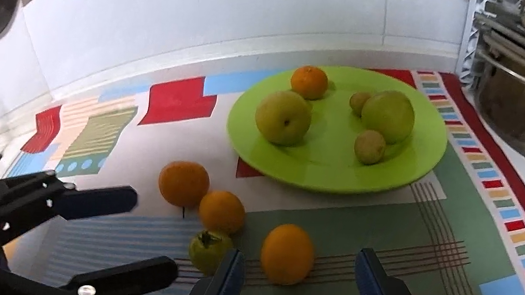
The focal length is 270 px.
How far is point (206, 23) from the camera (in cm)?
30.9
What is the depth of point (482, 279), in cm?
15.2
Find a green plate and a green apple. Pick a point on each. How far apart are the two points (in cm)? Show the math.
Green plate: pixel (323, 163), depth ≈ 23.2 cm
Green apple: pixel (282, 115), depth ≈ 22.3 cm
Gap across the image ≈ 5.3 cm
Depth gap = 23.2 - 22.3 = 0.9 cm
Straight-line distance = √(gap across the image² + depth gap²) = √(5.3² + 0.9²) = 5.4 cm
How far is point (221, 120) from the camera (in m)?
0.297
